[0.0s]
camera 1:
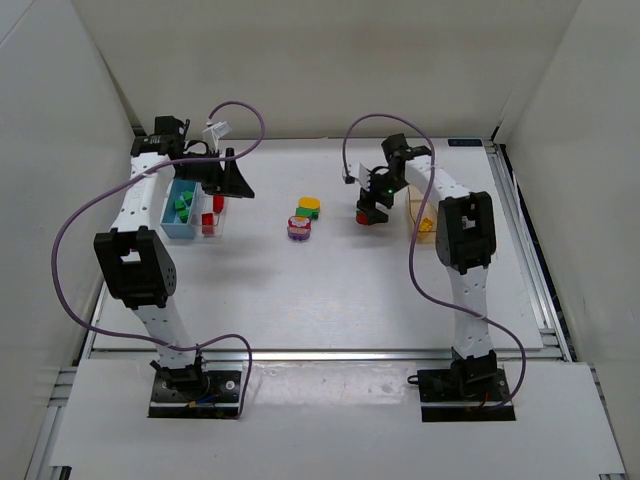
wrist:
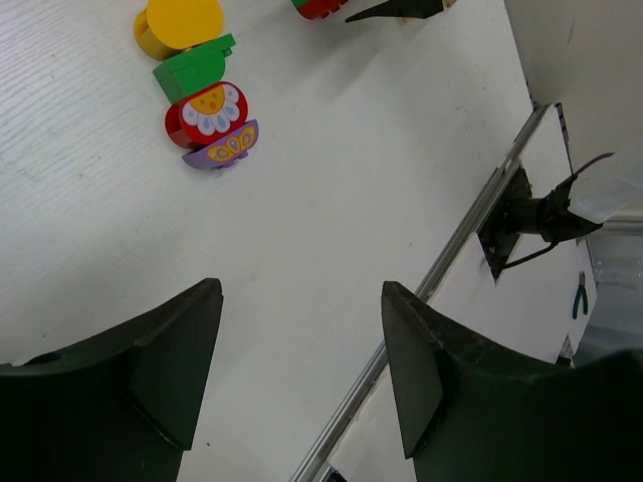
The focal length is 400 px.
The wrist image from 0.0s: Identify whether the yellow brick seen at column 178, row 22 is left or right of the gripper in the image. Left.
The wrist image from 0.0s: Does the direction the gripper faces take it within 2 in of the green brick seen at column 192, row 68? No.
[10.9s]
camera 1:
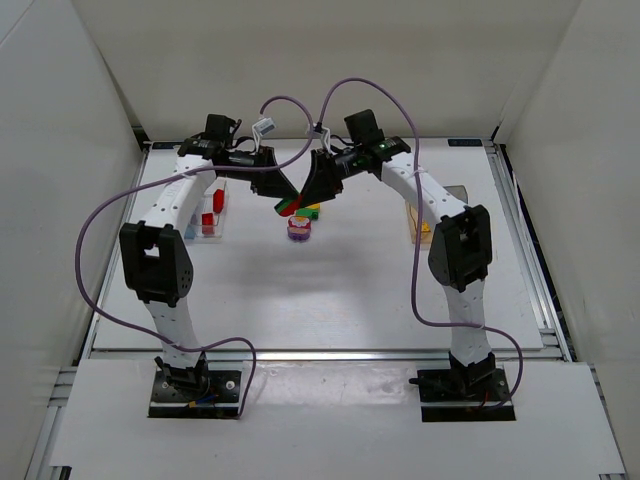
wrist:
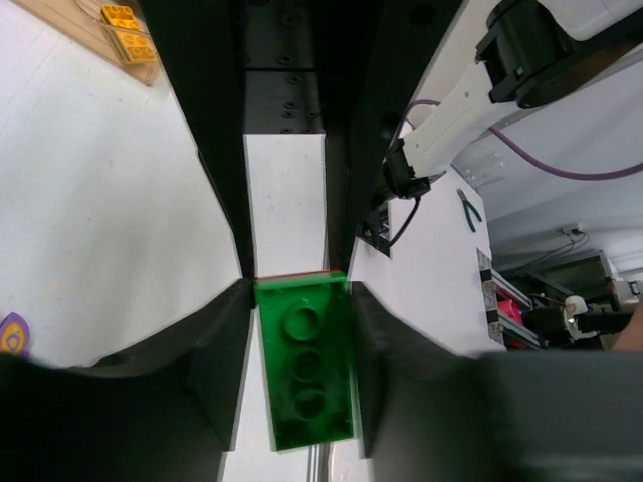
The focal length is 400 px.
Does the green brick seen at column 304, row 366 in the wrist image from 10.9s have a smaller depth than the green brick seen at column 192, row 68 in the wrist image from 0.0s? Yes.
